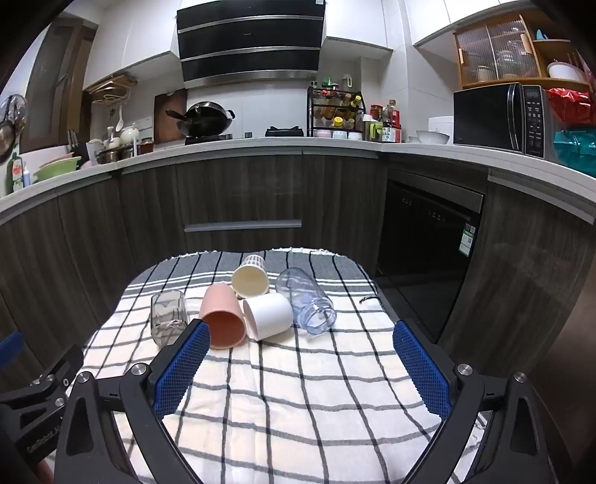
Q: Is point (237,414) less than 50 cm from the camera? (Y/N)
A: Y
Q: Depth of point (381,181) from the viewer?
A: From where the picture was taken, point (381,181) is about 101.7 cm away.
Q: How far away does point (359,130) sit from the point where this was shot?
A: Along the camera's viewing axis, point (359,130) is 121.4 cm out.
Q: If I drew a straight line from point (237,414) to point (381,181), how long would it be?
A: The straight-line distance between point (237,414) and point (381,181) is 107.6 cm.
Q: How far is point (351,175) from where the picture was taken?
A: The camera is separated from point (351,175) by 99.9 cm.
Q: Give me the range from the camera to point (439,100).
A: The camera depth at point (439,100) is 88.0 cm.
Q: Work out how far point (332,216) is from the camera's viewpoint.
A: Along the camera's viewing axis, point (332,216) is 108.2 cm out.
